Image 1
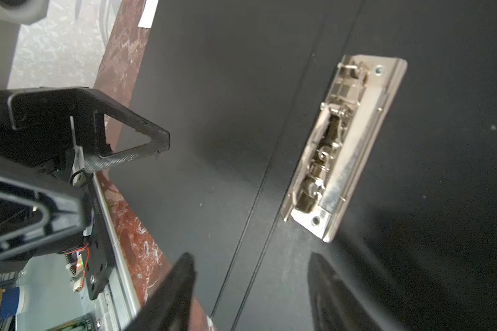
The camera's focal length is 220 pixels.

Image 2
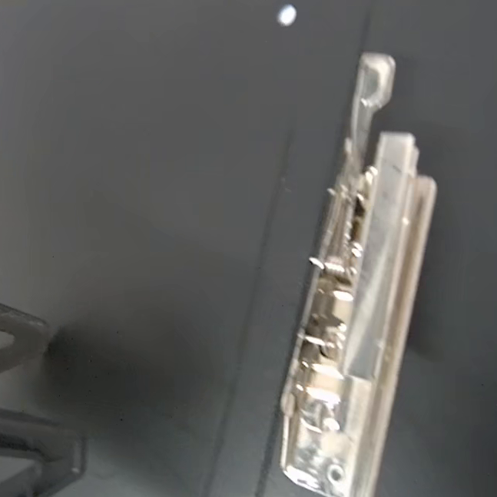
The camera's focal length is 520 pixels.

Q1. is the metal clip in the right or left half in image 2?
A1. Right

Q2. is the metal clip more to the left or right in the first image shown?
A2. Right

